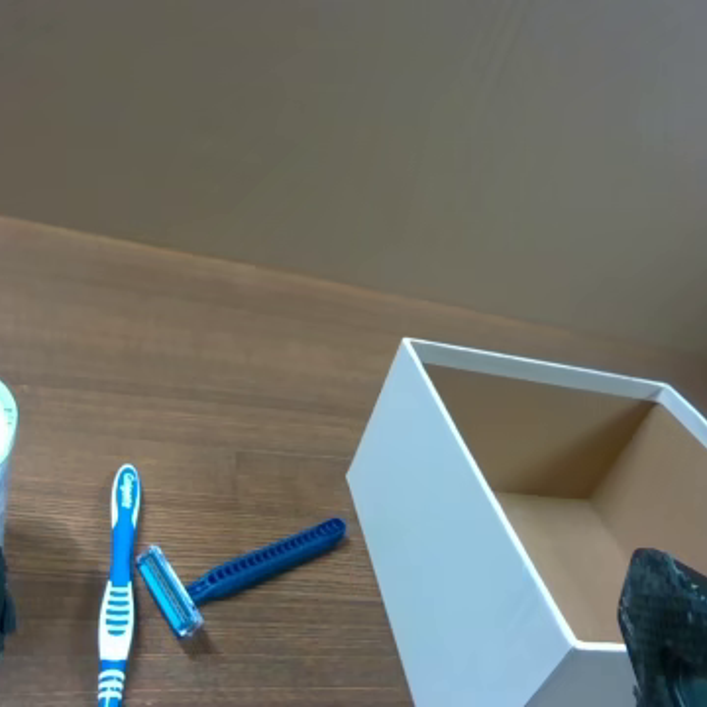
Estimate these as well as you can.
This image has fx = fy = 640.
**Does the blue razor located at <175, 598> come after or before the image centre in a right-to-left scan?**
After

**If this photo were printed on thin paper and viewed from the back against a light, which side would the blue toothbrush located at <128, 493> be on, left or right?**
Right

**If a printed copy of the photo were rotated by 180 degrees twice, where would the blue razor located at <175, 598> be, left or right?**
Left

